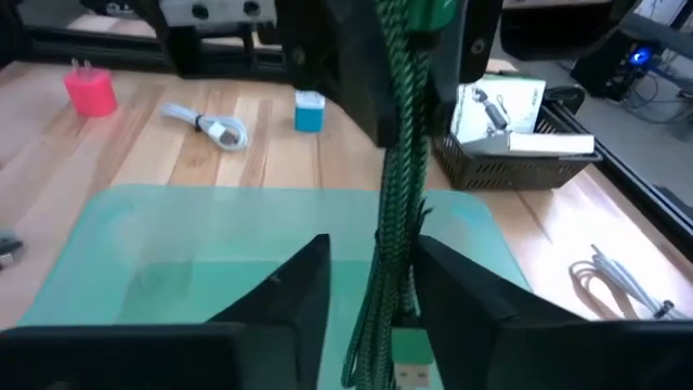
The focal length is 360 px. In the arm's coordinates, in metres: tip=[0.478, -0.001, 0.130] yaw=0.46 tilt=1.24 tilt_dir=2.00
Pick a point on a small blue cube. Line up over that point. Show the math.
Small blue cube: at (309, 117)
Going straight down, the gripper lands at: (378, 252)
Error right in the image ≈ -0.040 m
Error up in the image ≈ 0.287 m
Image right, in the arm's axes = (cos(yaw), sin(yaw)) = (cos(0.46), sin(0.46)) = (0.896, 0.444)
Image up, in the arm's axes = (-sin(yaw), cos(yaw)) = (-0.444, 0.896)
Move = error right × image right + error up × image up = -0.040 × (0.896, 0.444) + 0.287 × (-0.444, 0.896) = (-0.163, 0.239) m
Goal = tip + move = (0.478, -0.001) + (-0.163, 0.239) = (0.315, 0.238) m
Distance to move = √((-0.163)² + 0.239²) = 0.289 m
Already lined up (within 0.02 m)? 0.289 ≥ 0.02, so no
